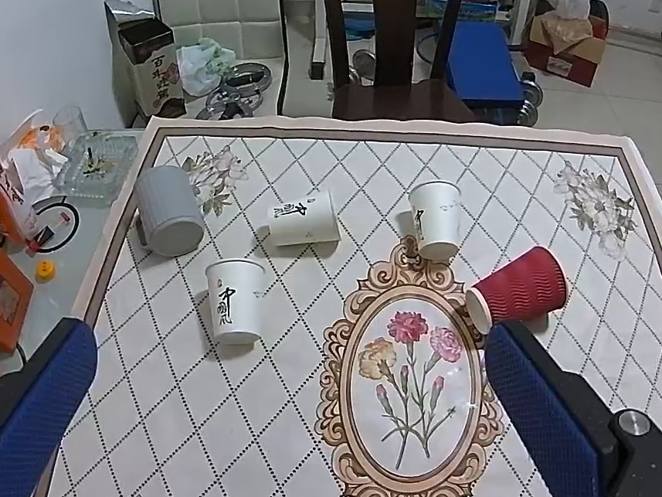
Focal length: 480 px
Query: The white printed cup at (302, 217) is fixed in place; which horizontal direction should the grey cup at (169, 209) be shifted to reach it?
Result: right
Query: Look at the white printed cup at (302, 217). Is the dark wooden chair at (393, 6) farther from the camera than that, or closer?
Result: farther
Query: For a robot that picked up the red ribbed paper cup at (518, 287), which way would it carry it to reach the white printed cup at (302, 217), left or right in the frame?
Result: left
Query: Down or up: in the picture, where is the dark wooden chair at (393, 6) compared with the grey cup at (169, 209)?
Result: up
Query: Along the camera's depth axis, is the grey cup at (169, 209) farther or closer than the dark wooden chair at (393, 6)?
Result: closer
